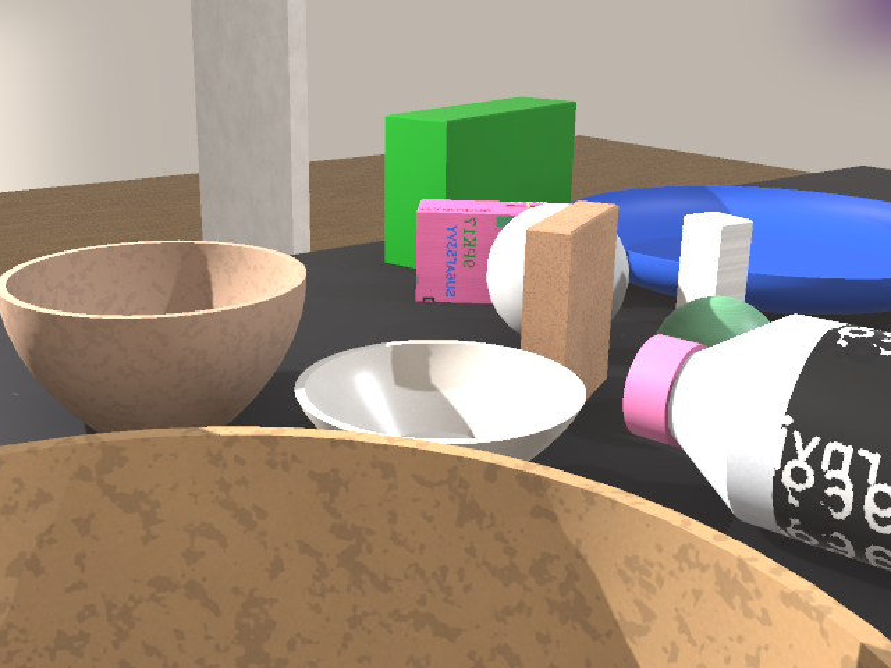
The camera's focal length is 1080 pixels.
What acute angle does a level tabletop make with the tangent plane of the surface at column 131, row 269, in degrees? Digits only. 80
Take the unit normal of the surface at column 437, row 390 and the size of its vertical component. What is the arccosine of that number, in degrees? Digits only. 48
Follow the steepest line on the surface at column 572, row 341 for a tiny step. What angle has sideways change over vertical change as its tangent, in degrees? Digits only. 0
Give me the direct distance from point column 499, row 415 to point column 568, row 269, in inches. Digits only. 2.0
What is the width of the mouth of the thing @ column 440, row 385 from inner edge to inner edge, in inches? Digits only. 3.1
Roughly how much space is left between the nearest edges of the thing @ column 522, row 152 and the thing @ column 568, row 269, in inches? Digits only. 5.8
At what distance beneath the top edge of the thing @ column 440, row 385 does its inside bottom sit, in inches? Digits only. 0.9
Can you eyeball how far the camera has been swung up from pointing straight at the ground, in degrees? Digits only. 72
